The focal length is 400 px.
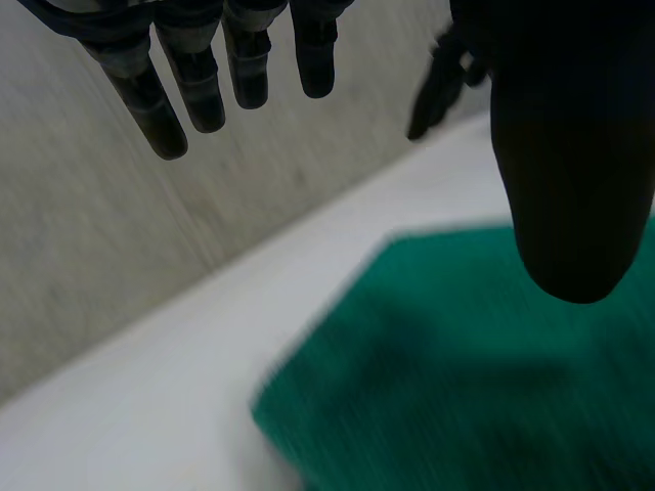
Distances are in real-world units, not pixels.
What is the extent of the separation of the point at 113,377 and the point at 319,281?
258 millimetres

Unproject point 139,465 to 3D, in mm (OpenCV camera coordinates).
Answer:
(-129, 149, 273)

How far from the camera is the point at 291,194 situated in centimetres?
72.6

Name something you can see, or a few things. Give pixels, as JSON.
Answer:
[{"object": "green cloth", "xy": [461, 378]}]

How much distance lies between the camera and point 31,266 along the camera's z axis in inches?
21.64

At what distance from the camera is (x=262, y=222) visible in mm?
704

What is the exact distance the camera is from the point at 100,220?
586mm

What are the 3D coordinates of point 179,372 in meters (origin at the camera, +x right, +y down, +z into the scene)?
(-0.140, 0.116, 0.376)

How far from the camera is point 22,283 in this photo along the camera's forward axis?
0.546 m

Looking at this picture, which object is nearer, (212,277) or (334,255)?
(334,255)

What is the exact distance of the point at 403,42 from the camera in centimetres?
81.9

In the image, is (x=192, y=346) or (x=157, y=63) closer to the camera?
(x=192, y=346)

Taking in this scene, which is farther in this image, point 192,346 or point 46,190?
point 46,190

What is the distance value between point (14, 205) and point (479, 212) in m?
0.588

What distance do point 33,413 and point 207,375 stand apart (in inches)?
11.02

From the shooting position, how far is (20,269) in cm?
54.4

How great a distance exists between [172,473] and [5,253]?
45.9 cm

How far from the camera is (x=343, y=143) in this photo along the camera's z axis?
2.523 feet
